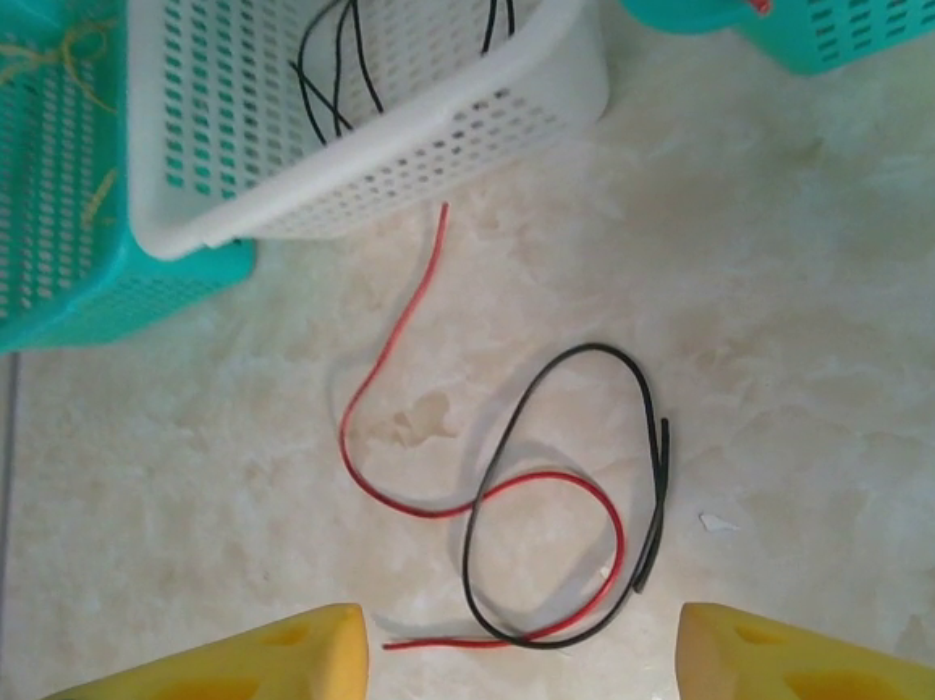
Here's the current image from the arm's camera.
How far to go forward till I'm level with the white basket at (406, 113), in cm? 17.8
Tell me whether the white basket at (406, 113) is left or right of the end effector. left
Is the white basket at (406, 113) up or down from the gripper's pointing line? up
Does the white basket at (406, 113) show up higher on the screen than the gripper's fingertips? yes
